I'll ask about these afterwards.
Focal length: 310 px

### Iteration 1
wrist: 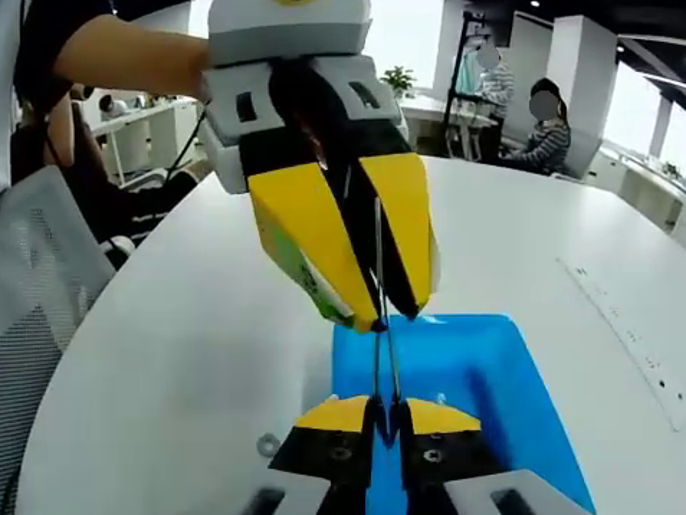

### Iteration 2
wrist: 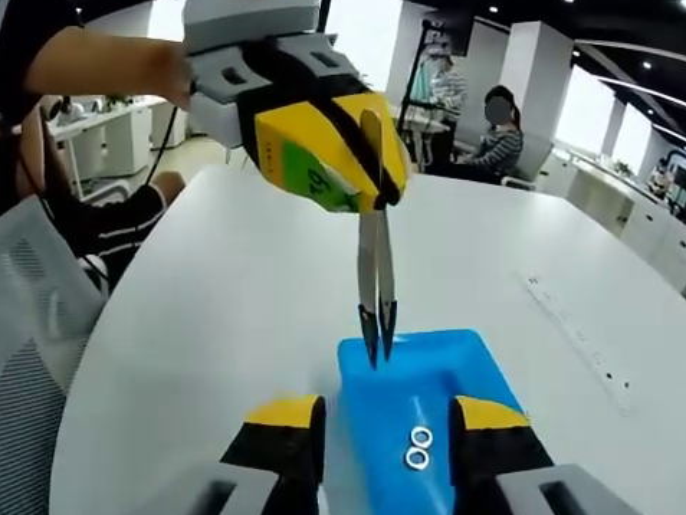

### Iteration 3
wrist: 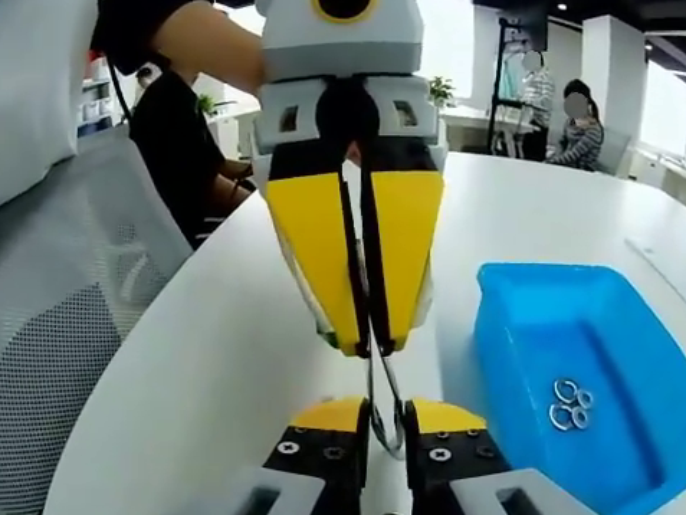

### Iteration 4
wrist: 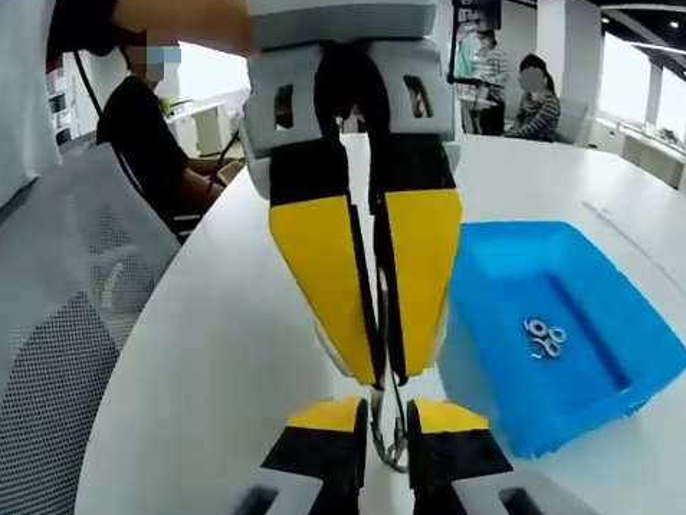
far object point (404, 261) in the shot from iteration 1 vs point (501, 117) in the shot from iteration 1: point (501, 117) in the shot from iteration 1
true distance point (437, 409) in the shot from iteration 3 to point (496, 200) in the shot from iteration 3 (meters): 0.403
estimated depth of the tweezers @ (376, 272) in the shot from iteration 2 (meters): 0.110
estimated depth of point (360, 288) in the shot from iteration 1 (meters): 0.068
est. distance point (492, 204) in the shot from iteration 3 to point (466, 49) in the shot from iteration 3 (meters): 4.312
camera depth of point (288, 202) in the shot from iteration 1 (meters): 0.076
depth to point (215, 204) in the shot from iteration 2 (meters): 0.513
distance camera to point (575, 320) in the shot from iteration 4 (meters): 0.182
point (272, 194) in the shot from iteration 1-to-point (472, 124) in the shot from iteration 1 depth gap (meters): 1.838
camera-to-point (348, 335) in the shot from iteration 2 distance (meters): 0.296
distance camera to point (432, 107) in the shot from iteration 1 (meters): 2.094
